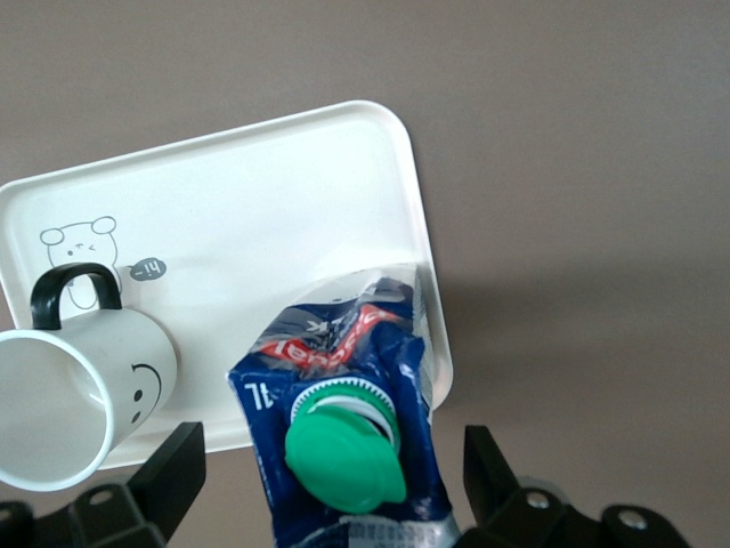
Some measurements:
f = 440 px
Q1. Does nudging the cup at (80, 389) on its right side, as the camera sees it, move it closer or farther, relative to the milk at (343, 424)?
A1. Farther.

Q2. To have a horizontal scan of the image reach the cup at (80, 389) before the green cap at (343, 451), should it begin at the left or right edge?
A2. Left.

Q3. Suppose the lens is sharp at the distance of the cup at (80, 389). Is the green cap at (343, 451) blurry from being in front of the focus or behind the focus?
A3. In front of the focus.

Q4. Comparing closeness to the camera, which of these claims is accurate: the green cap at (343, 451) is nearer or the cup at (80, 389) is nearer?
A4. The green cap is nearer.

